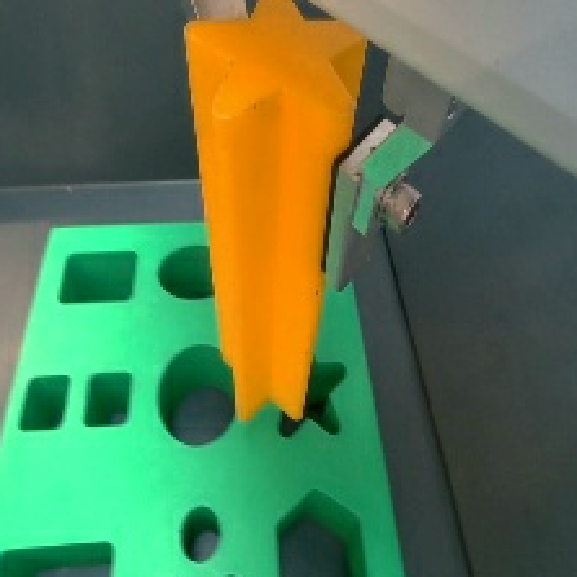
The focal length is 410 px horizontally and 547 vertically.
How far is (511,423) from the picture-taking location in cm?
27.2

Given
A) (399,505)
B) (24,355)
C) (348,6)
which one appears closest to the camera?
(348,6)

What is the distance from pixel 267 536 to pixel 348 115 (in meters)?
0.18

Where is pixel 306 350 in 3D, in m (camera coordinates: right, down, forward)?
(0.008, 0.021, 0.180)

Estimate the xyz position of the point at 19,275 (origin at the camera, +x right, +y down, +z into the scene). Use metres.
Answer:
(-0.236, -0.009, 0.341)

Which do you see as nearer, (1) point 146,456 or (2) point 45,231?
(1) point 146,456

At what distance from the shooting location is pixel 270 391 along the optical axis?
0.21 metres

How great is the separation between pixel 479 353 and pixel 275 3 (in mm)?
244

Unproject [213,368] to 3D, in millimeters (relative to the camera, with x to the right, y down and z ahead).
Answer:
(-54, 43, 288)

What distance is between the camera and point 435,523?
0.28 m

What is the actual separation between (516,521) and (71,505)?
0.871 ft

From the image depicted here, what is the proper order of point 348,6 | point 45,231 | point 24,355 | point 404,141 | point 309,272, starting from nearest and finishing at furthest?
point 348,6, point 404,141, point 309,272, point 24,355, point 45,231

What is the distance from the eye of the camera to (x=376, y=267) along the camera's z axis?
378 mm

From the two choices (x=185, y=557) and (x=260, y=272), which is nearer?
(x=260, y=272)

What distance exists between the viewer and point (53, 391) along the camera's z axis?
0.26 metres

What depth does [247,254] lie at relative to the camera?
14.3cm

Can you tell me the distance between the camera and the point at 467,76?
68mm

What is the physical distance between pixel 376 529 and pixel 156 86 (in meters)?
0.32

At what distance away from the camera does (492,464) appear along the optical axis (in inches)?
10.74

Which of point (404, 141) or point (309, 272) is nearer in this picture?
point (404, 141)

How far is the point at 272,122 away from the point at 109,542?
195mm

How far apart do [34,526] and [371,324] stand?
0.26m

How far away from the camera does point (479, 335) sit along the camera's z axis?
0.30m
